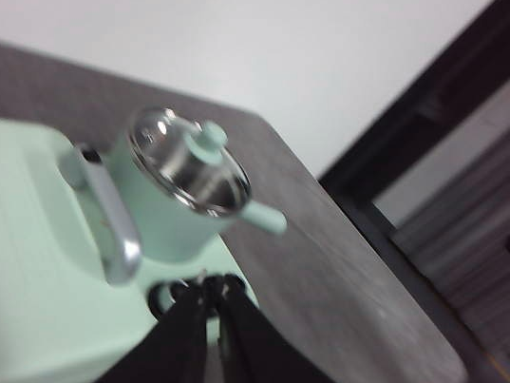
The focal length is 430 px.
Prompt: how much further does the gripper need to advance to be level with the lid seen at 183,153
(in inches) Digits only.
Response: 12.9

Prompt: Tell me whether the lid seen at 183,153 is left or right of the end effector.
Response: left

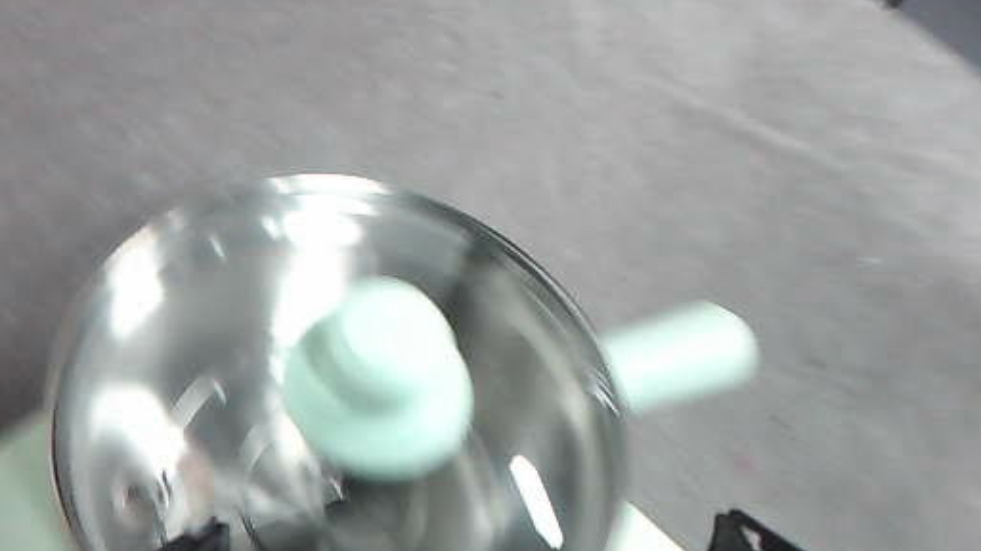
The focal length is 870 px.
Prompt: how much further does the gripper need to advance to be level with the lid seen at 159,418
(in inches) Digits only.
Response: 4.2

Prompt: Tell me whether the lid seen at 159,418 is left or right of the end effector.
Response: left

